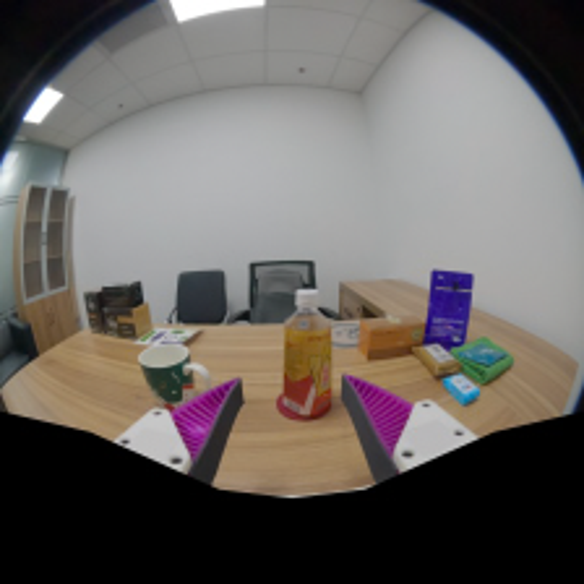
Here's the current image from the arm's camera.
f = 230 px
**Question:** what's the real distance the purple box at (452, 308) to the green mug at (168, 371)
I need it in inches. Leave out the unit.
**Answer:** 23.5

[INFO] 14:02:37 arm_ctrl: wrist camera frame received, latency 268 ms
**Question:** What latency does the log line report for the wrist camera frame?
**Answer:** 268 ms

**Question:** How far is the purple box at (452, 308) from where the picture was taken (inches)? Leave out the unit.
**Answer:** 17.9

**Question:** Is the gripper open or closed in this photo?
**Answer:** Open

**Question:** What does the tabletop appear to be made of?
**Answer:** Light brown wood

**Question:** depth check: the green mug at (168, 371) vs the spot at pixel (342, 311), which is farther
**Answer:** spot at pixel (342, 311)

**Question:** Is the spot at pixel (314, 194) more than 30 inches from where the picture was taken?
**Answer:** yep

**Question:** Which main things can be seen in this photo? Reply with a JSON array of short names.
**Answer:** ["gripper fingers", "table", "mug", "drink bottle", "purple package", "orange-brown box", "green packet", "small blue packet", "dark boxes", "office chairs", "cabinet", "ceiling lights"]

